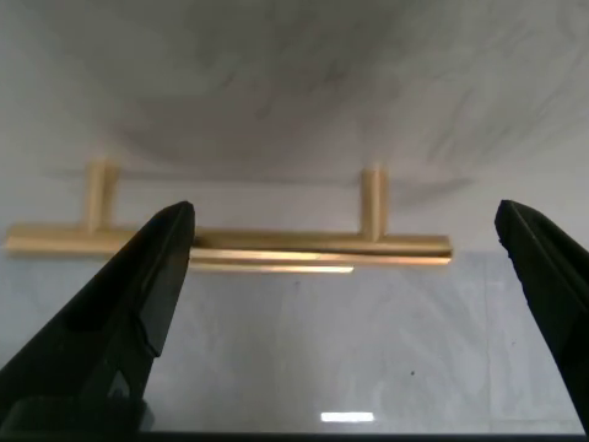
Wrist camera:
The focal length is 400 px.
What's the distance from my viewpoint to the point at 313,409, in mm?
About 526 millimeters.
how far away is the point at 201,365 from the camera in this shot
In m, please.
About 0.526 meters.
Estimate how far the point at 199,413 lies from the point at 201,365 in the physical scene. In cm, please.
About 6.2 centimeters.
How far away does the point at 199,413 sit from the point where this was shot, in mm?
About 525 millimeters.
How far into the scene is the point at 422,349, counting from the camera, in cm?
About 52.7 centimeters.
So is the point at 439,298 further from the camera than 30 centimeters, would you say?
Yes.
